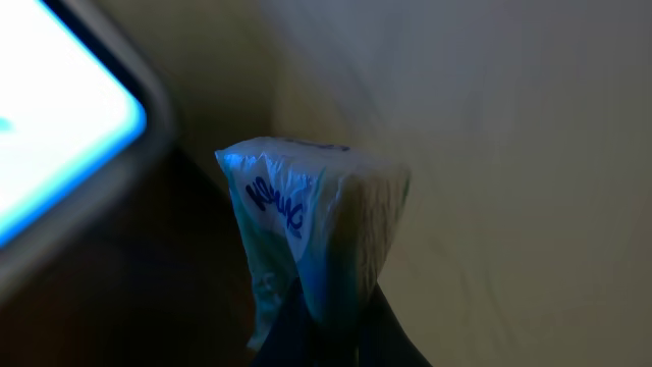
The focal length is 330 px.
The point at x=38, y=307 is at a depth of 6.1 in.
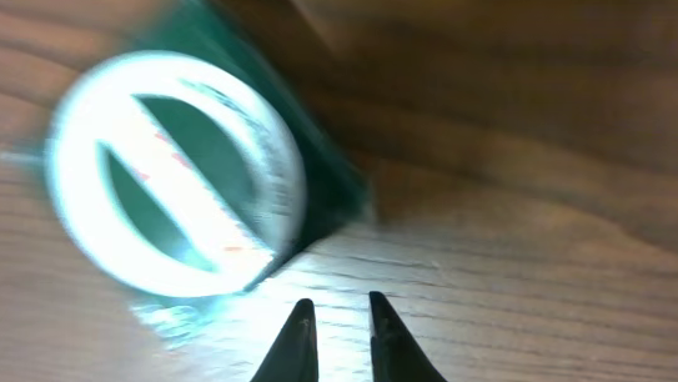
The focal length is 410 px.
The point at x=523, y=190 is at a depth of 4.4 in.
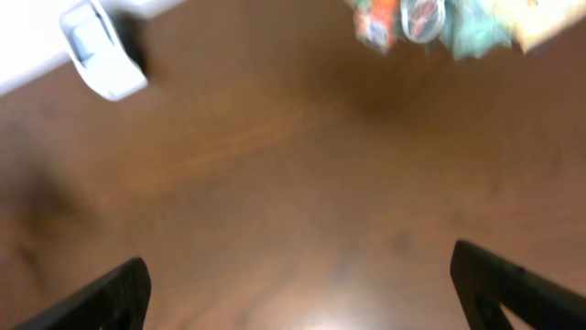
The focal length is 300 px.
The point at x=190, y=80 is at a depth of 20.0 in.
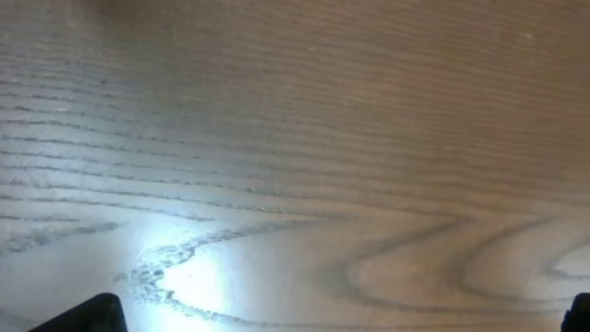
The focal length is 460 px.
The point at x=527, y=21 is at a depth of 10.7 in.
